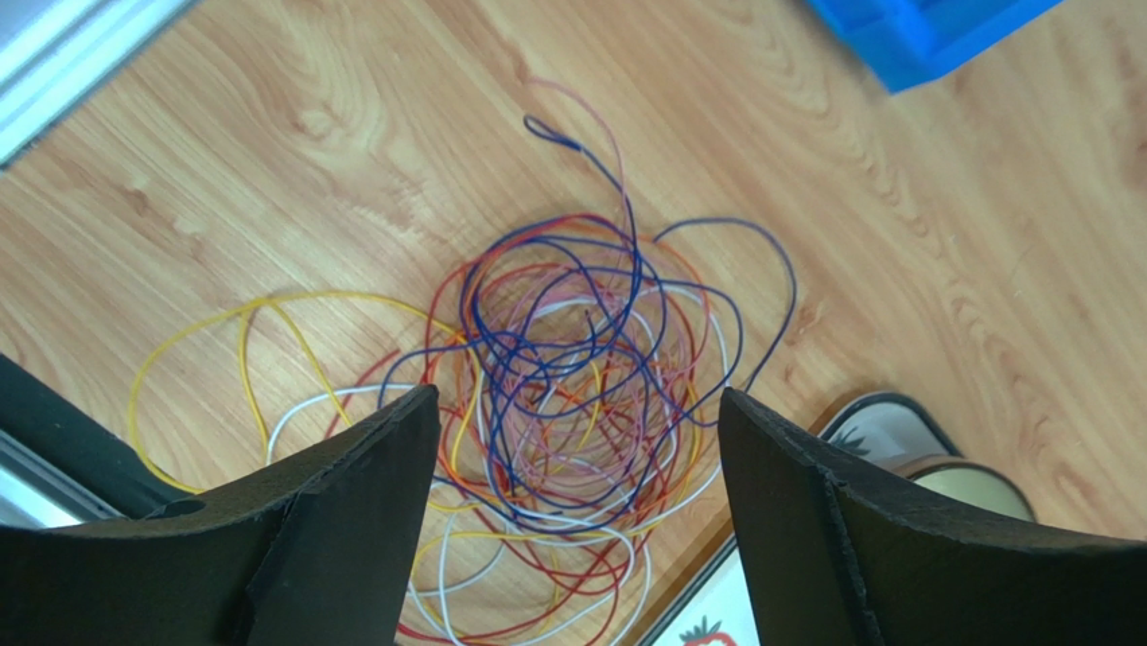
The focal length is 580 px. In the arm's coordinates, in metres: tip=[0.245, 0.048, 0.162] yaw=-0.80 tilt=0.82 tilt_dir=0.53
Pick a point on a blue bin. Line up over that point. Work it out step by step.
Blue bin: at (913, 37)
Spot straight below the gripper: (505, 337)
Offset right in the picture ≈ 0.188 m
Offset up in the picture ≈ 0.149 m
Picture right, in the arm's axes = (cos(yaw), sin(yaw)) = (cos(-0.80), sin(-0.80)) = (0.697, -0.717)
Picture up, in the arm's axes = (-sin(yaw), cos(yaw)) = (0.717, 0.697)
Move = offset right · picture right + offset up · picture up = 0.188 · (0.697, -0.717) + 0.149 · (0.717, 0.697) = (0.238, -0.031) m
New position = tip + move = (0.245, 0.048) + (0.238, -0.031) = (0.483, 0.017) m
Length of the move = √(0.238² + (-0.031)²) = 0.240 m
Lined up before the move (within 0.02 m)? 0.240 ≥ 0.02, so no
